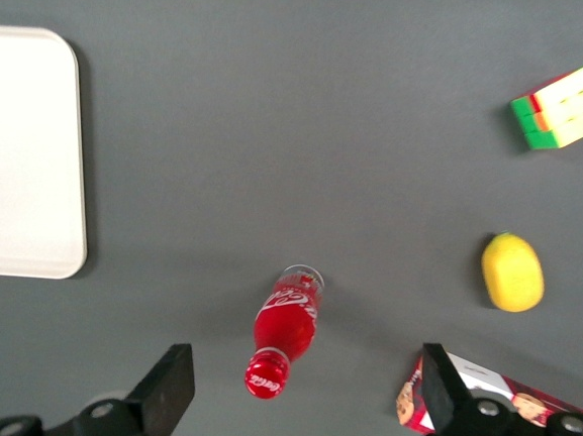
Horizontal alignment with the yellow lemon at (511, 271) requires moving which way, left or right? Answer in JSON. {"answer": "right"}
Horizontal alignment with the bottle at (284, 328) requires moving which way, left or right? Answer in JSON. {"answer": "left"}
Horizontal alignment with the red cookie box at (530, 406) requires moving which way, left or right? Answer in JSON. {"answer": "right"}
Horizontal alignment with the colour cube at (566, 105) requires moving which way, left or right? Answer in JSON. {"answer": "right"}
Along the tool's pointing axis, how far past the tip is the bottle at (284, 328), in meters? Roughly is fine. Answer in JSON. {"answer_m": 0.15}
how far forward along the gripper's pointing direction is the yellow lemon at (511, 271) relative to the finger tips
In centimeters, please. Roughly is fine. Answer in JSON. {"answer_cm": 23}
